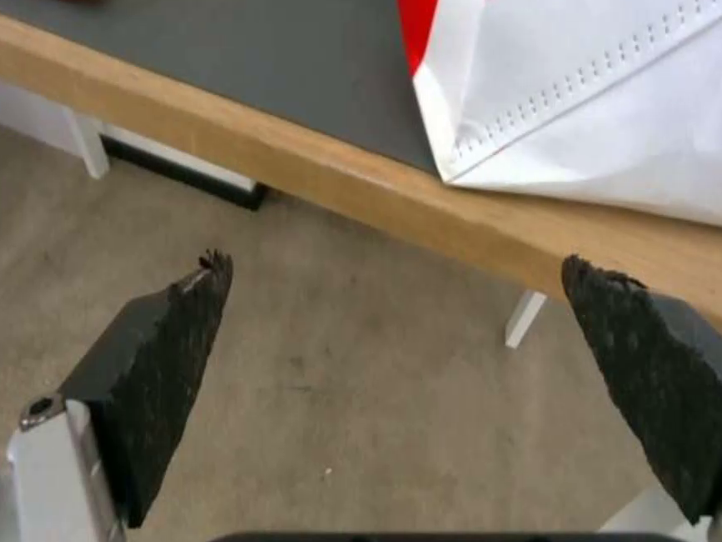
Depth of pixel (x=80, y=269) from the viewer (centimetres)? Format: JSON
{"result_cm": 106.5}
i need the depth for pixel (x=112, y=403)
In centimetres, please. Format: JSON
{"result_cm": 7.2}
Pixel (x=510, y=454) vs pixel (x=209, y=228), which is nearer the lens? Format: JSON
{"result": "pixel (x=510, y=454)"}
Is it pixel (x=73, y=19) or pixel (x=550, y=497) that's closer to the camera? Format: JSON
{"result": "pixel (x=73, y=19)"}
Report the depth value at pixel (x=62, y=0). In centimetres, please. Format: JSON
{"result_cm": 24.2}
